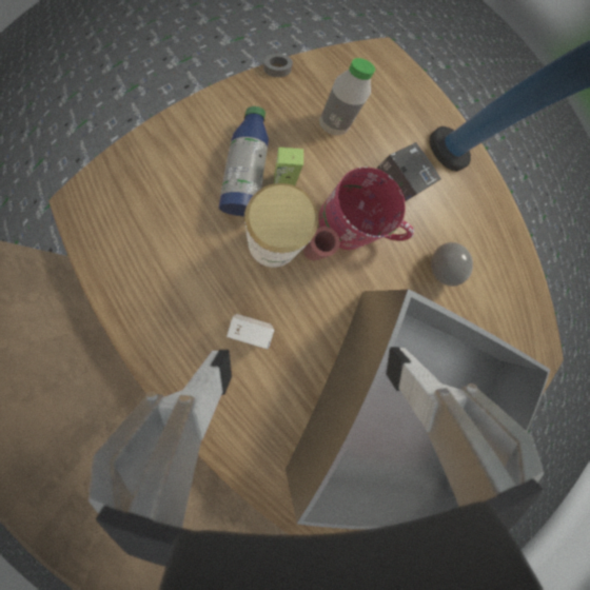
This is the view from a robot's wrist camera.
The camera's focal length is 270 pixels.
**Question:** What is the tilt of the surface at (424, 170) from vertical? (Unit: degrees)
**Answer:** 90 deg.

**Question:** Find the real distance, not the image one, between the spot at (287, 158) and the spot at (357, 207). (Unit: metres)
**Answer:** 0.134 m.

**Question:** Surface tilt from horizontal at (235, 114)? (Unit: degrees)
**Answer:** 0 deg.

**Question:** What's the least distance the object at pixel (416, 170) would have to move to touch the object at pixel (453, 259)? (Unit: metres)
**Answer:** 0.082 m.

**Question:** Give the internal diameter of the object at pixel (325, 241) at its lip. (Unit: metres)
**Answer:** 0.025 m.

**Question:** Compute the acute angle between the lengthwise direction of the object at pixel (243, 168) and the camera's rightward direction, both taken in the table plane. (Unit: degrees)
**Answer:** 85 deg.

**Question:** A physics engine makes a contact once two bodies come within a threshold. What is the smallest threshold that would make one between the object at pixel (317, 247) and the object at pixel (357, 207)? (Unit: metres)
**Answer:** 0.006 m.

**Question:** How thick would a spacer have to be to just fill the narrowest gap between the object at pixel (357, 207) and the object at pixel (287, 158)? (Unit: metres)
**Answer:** 0.045 m.

